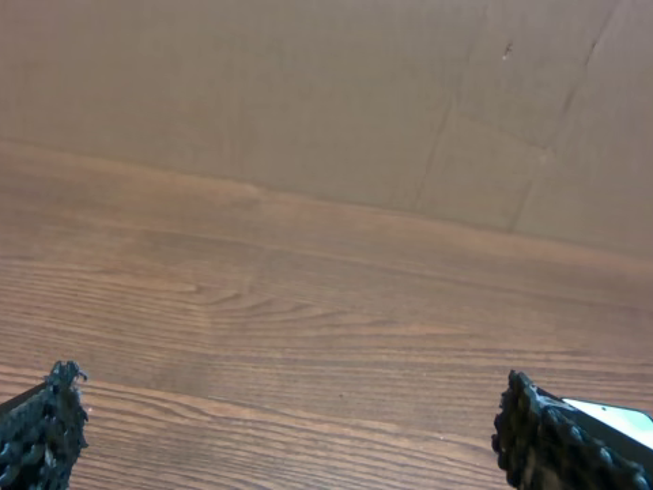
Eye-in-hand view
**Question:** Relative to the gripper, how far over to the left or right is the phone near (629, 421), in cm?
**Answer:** For the phone near (629, 421): 25.8 cm to the right.

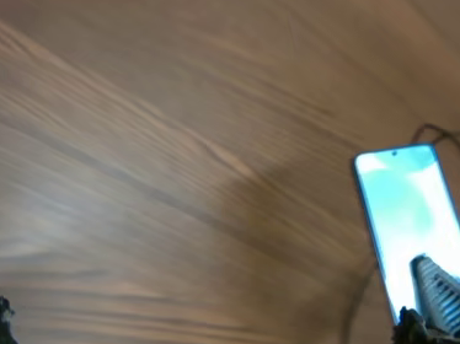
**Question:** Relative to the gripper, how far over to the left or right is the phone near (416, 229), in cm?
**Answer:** For the phone near (416, 229): 16.2 cm to the right.

